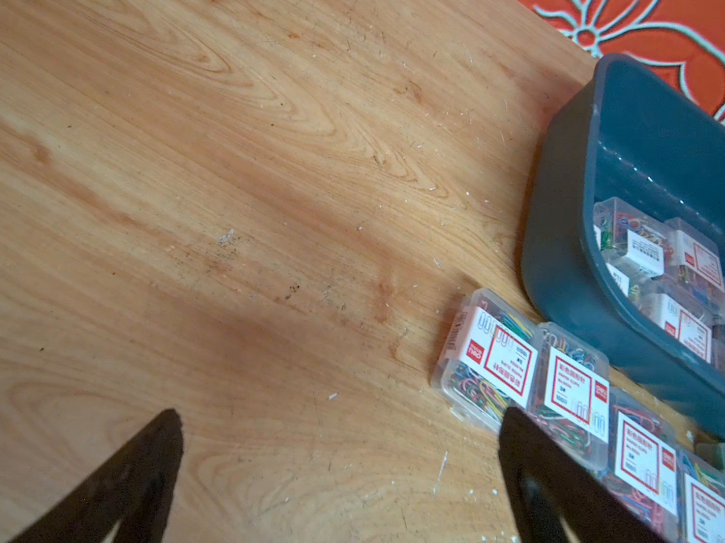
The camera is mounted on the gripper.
Could you work out the full three-part move from my fingertips to the dark teal plastic tray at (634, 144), in meters? Right 0.297 m, up 0.017 m and forward 0.274 m.
